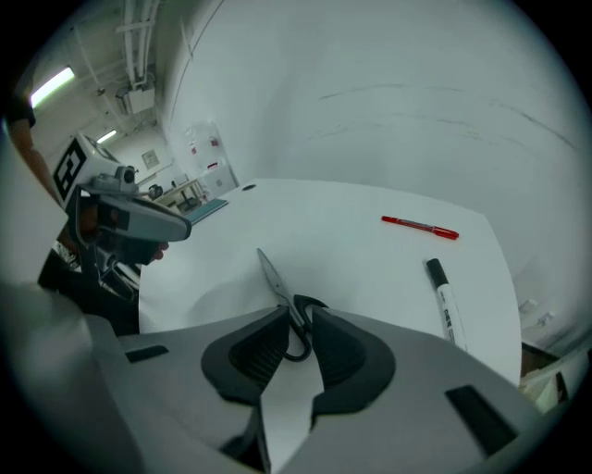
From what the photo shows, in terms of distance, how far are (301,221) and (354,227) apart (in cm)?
10.6

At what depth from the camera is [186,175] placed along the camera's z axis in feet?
10.228

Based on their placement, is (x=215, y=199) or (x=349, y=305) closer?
(x=349, y=305)

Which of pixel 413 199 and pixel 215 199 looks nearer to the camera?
pixel 413 199

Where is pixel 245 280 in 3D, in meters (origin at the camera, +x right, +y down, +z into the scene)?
(-0.076, 0.064, 0.195)

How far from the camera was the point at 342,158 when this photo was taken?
1.811ft

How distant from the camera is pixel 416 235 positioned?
19.0cm

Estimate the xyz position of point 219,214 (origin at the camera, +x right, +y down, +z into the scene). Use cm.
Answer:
(-25.1, -7.7, 41.9)

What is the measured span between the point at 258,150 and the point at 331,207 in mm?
856

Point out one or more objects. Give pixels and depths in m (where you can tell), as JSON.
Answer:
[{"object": "red pen", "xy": [422, 227], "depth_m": 0.194}, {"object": "black-capped marker", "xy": [445, 299]}]

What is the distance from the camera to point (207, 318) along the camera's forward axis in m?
0.154

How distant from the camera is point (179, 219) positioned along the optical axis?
4.58 inches

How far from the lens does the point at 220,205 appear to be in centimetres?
46.0

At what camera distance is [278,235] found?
0.869ft

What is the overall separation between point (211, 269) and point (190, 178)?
4.099m

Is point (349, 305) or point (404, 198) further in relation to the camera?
point (404, 198)

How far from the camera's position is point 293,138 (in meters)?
0.646

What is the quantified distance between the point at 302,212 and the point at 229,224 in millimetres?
194
